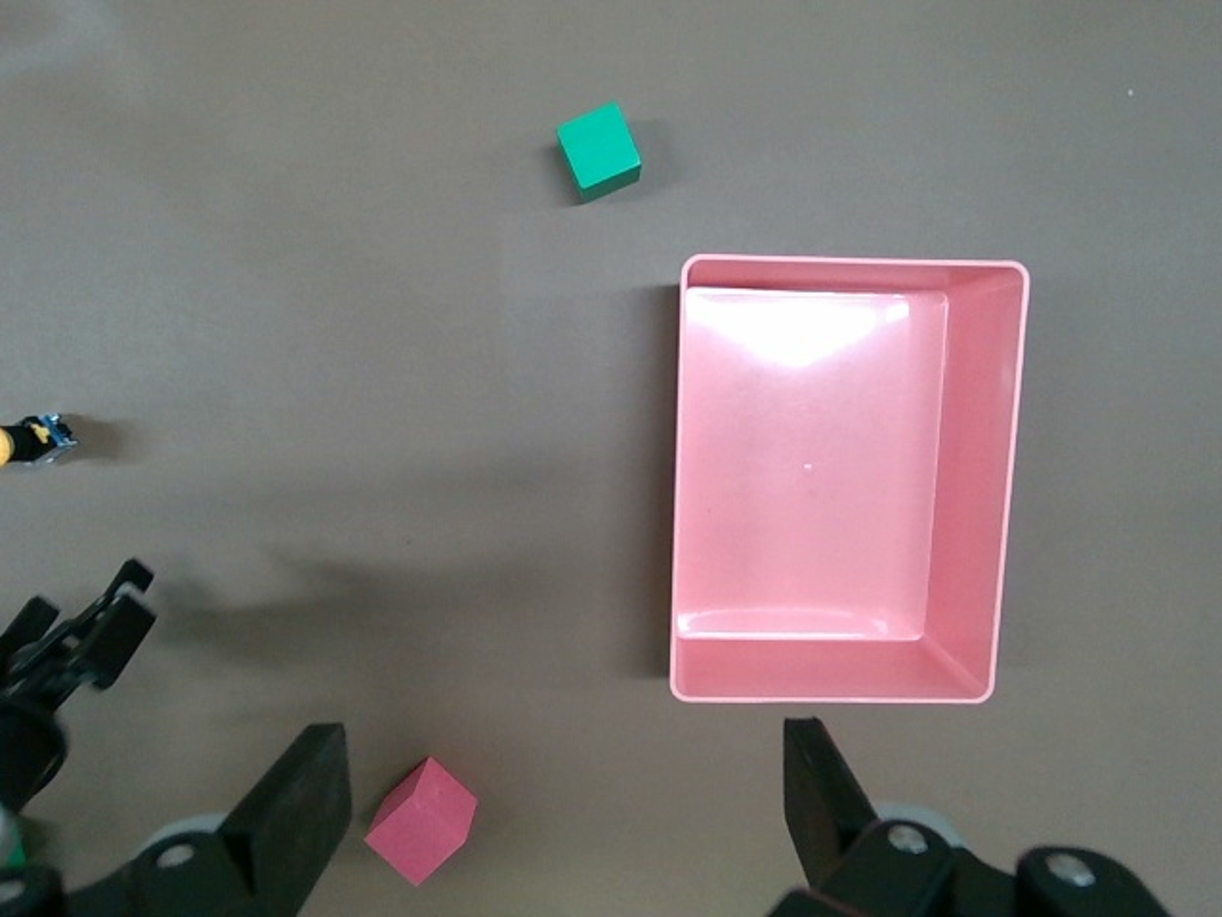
What distance separates the pink cube at (422,822) from the green cube at (596,142)?

It's about 553 millimeters.

Looking at the green cube at (596,142), how wide is it?

48 millimeters or so.

camera to the green cube at (596,142) distance pls

Approximately 544 millimeters.

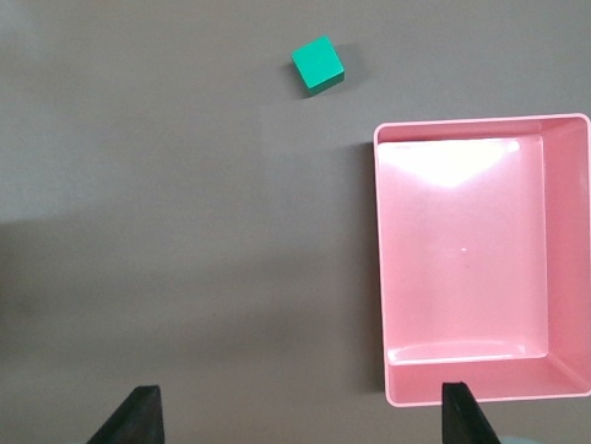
What distance separates the pink bin at (484,200) from the green cube at (319,65)?

It's about 275 millimeters.

camera to the green cube distance pls

Approximately 572 millimeters.

